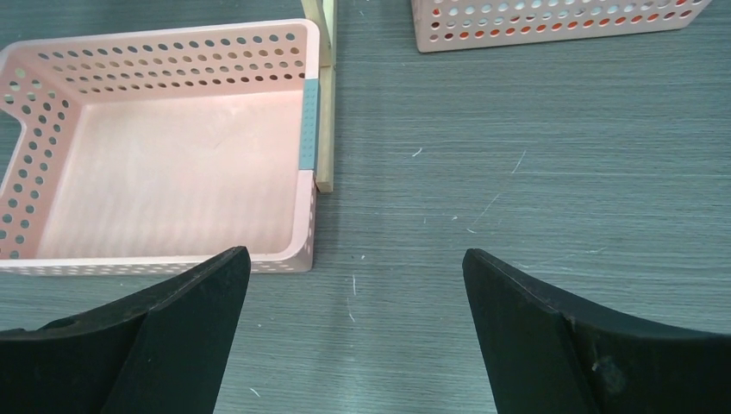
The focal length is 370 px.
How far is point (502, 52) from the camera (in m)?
0.385
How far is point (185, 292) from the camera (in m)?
0.097
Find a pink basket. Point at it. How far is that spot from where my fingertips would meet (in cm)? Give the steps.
Where the fingertips would meet: at (353, 256), depth ≈ 14.9 cm
Pink basket: at (455, 23), depth ≈ 35.4 cm
Ahead = object depth - fingertip depth = 35.4 - 14.9 = 20.5 cm
Right of the fingertips ≈ 9.3 cm
Down from the fingertips ≈ -19.8 cm
Straight-line distance = √(ahead² + right² + down²) = √(20.5² + 9.3² + (-19.8)²) = 30.0 cm
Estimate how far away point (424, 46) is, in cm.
38.1
